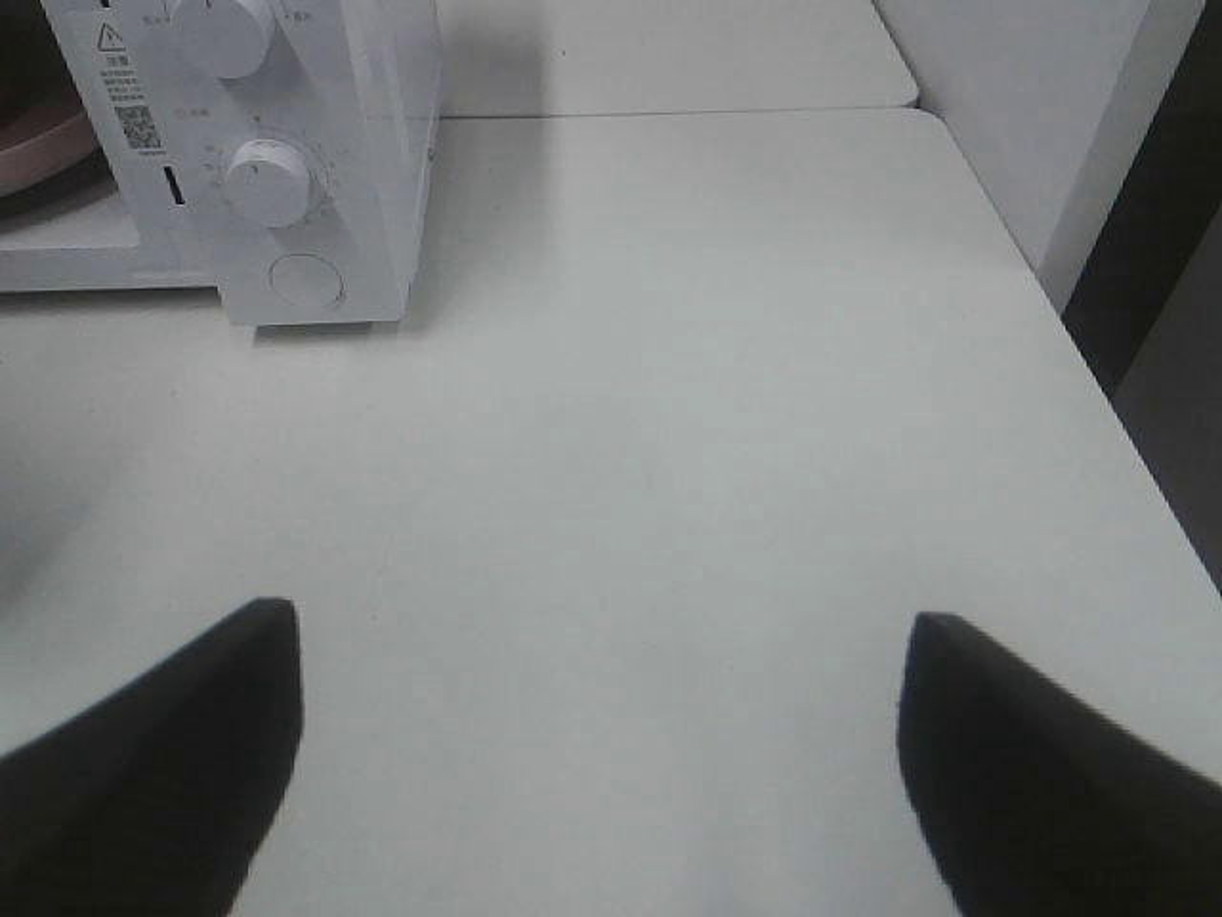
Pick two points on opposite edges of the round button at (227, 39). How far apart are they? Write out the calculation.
Actual size ≈ 3.7 cm
Opposite edges: (174, 39), (270, 39)
Apparent size = 270 − 174 = 96 px
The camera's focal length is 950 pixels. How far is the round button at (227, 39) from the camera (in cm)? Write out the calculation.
Depth = focal length × actual size / apparent size = 950 × 3.7 / 96 = 36.6 cm
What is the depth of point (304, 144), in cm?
43.5
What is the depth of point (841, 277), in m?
0.556
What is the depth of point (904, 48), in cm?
75.7
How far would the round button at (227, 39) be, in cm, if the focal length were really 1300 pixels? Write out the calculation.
Depth = focal length × actual size / apparent size = 1300 × 3.7 / 96 = 50.1 cm
